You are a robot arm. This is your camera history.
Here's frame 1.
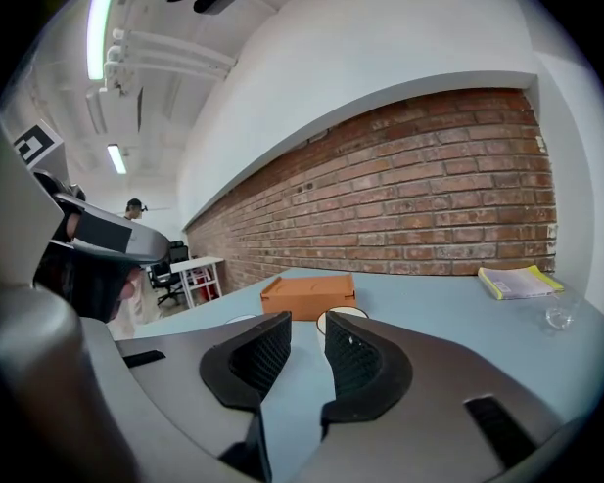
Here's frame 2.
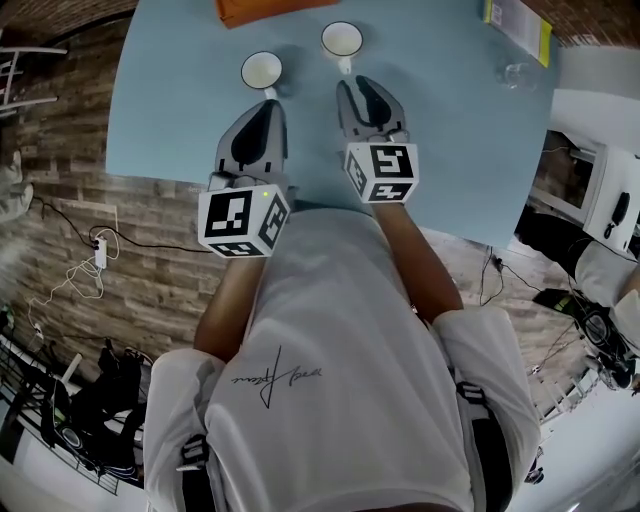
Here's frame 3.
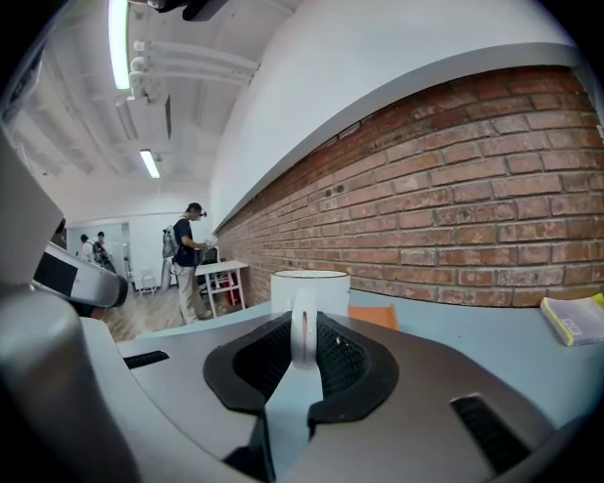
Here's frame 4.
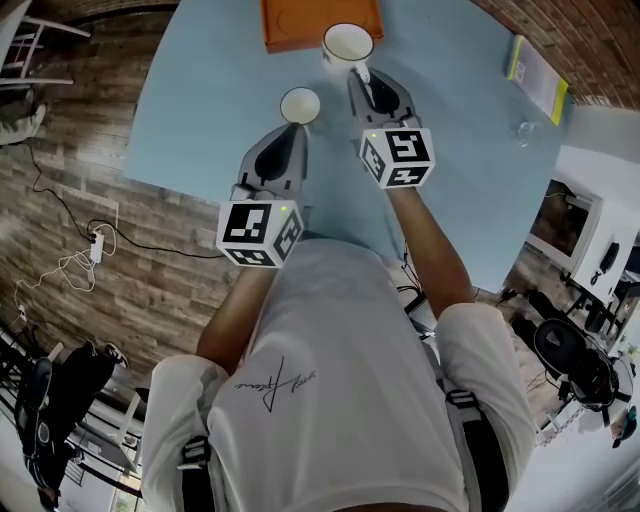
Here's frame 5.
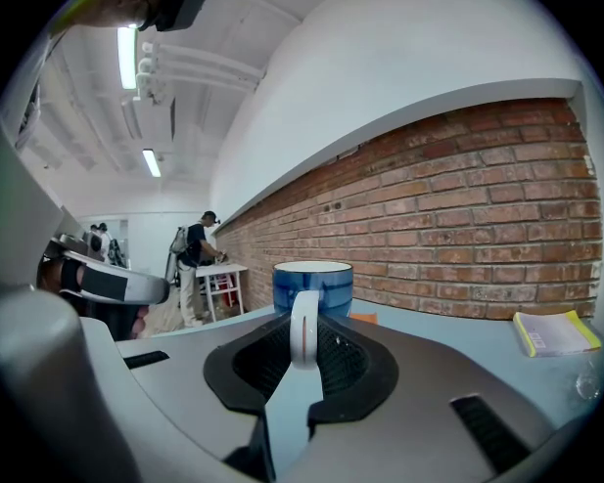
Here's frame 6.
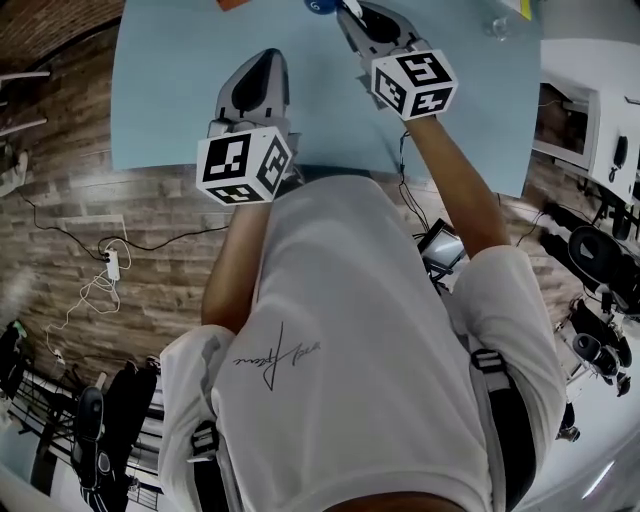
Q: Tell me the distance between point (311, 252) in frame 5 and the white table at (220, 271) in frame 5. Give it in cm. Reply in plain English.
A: Estimated: 133.4 centimeters.
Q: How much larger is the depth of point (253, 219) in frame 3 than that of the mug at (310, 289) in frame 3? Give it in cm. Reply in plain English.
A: Close to 132.4 centimeters.
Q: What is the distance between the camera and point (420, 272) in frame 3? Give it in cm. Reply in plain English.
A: The camera is 37.8 centimeters from point (420, 272) in frame 3.
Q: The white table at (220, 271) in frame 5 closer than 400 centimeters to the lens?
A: Yes
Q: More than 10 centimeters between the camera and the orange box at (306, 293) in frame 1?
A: Yes
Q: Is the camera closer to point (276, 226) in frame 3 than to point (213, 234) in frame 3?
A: Yes
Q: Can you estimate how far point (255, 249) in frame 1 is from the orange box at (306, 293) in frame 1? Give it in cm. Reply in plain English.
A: My estimate is 90.6 centimeters.
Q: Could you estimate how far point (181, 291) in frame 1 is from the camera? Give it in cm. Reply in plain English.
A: Roughly 224.4 centimeters.
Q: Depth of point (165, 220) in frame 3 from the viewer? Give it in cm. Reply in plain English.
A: Maybe 326.2 centimeters.
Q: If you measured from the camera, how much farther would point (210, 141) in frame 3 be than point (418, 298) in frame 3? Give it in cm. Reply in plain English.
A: Approximately 194.8 centimeters.
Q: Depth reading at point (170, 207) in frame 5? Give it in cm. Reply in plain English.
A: Approximately 333.5 centimeters.
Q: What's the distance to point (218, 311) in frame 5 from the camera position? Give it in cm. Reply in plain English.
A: I'd say 200.9 centimeters.
